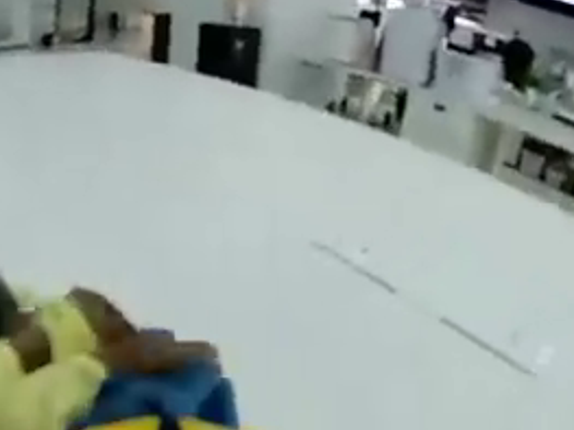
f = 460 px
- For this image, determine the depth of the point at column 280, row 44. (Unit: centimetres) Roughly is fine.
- Approximately 282 centimetres
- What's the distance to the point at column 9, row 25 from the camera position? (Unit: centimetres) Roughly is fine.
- Approximately 481 centimetres
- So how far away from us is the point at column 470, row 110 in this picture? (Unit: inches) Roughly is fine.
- Approximately 87 inches
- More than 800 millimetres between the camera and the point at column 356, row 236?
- No
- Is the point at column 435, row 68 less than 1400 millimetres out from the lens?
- No
